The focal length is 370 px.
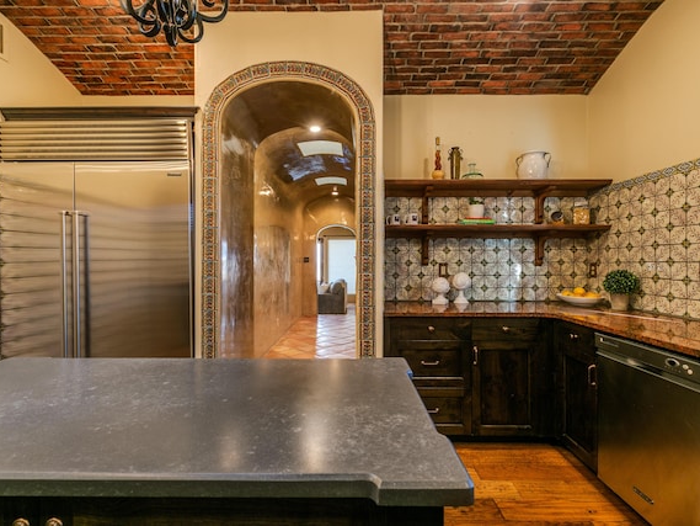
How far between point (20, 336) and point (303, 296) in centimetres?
630

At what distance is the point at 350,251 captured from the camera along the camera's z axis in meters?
12.7

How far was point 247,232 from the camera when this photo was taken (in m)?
3.65

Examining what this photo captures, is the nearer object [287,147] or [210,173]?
[210,173]

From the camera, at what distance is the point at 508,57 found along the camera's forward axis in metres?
2.88

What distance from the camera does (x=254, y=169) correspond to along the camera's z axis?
153 inches

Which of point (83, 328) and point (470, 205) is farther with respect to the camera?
point (470, 205)

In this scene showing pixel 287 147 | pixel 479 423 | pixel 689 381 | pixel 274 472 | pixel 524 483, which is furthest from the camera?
pixel 287 147

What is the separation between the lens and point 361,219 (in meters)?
2.49

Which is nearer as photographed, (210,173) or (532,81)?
(210,173)

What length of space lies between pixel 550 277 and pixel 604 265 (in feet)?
1.31

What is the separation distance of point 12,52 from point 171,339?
7.66 feet

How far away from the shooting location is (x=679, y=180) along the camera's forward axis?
2241 millimetres

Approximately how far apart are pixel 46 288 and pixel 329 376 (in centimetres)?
246

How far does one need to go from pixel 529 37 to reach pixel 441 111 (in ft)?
2.64

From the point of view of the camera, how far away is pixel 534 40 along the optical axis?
8.97 ft

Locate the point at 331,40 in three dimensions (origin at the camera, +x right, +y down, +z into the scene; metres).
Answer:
(-0.13, -1.52, 2.51)

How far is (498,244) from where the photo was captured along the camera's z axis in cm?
320

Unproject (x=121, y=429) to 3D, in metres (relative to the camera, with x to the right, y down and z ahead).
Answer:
(-0.46, 0.34, 0.74)

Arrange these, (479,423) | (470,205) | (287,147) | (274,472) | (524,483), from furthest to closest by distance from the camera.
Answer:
(287,147), (470,205), (479,423), (524,483), (274,472)

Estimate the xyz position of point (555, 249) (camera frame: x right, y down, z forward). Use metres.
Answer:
(1.77, -0.12, 3.18)

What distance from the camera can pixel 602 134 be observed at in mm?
3016

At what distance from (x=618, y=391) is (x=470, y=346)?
840mm
